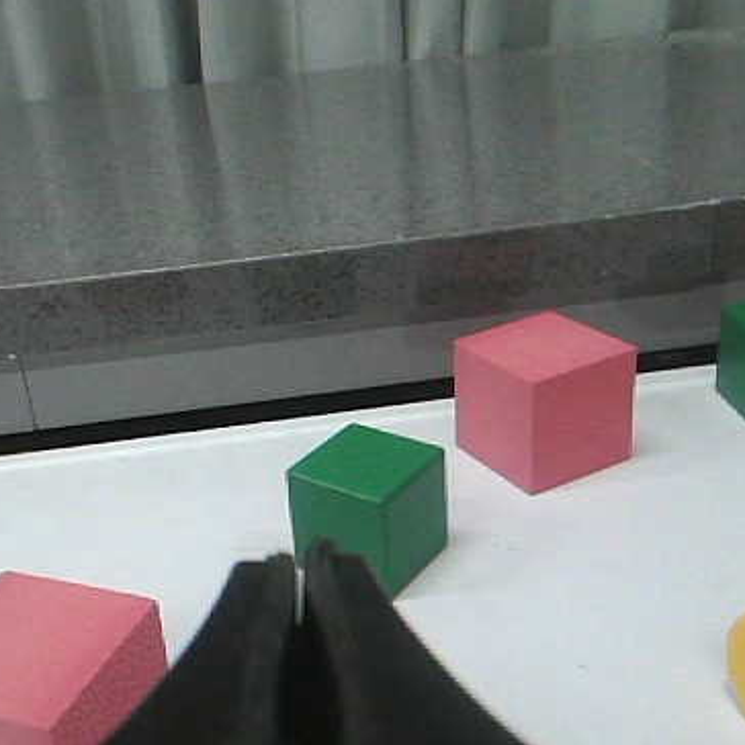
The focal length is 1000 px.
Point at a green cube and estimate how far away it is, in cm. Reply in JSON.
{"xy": [369, 488], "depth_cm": 39.6}
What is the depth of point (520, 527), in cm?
44.8
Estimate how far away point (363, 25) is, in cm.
109.0
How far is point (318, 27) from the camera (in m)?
1.096
